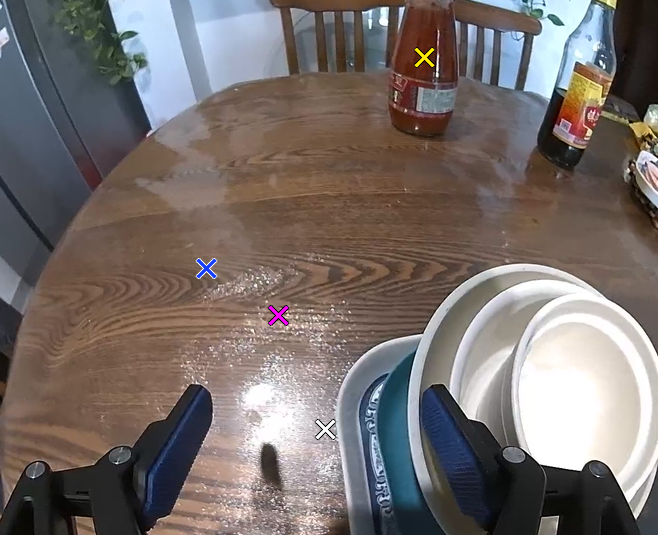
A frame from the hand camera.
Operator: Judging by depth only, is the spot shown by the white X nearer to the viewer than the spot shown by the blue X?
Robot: Yes.
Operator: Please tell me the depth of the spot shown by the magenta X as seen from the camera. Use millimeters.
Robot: 205 mm.
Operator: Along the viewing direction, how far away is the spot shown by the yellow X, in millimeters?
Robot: 262 mm.
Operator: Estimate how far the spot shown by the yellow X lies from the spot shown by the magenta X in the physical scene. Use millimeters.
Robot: 273 mm.
